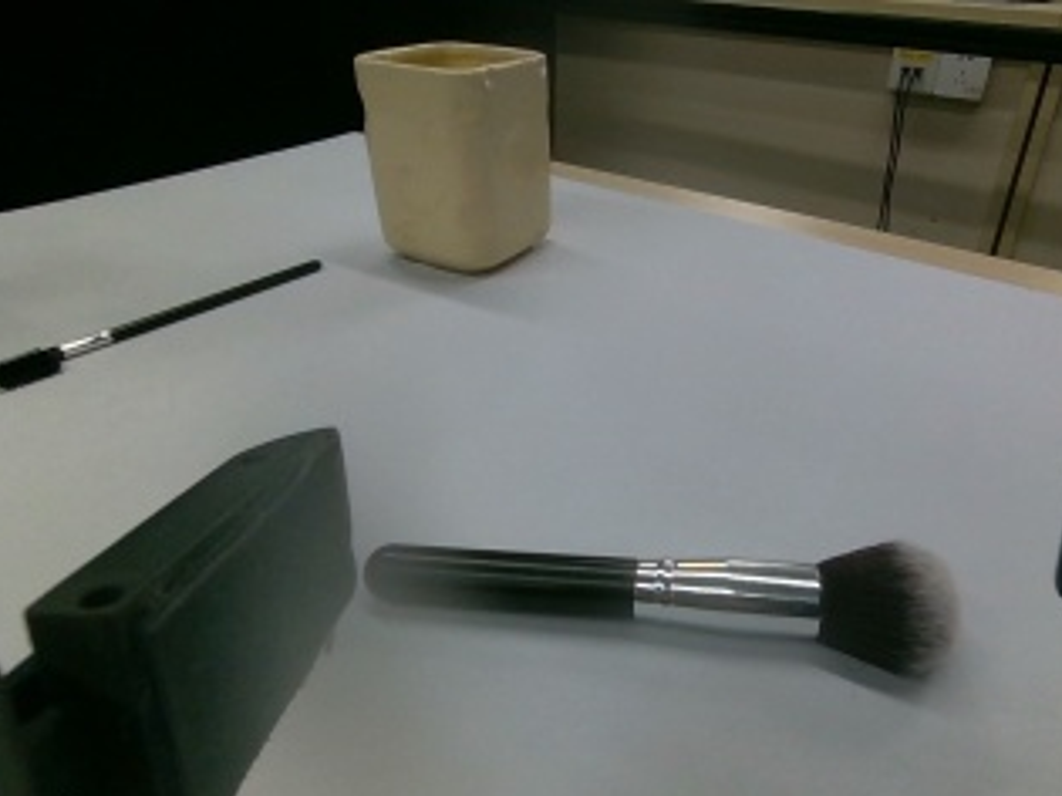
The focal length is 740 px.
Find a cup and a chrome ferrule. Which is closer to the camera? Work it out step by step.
Cup: pixel (450, 92), depth ≈ 35.6 cm
Chrome ferrule: pixel (733, 585), depth ≈ 20.3 cm
Comparison: 20.3 < 35.6
Closer to the camera: chrome ferrule
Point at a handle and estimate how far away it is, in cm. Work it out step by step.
Pixel: (416, 575)
Edges: (498, 607), (501, 550)
Size in pixels = √((501 − 498)² + (607 − 550)²) = 57 px
Physical size ≈ 1.6 cm
Depth = focal length × physical size / size in pixels = 740 × 1.6 / 57 = 20.8 cm
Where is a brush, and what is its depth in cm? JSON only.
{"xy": [35, 362], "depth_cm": 31.5}
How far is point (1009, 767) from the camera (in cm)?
17.5
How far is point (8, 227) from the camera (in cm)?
46.2
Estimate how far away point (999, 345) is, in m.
0.356
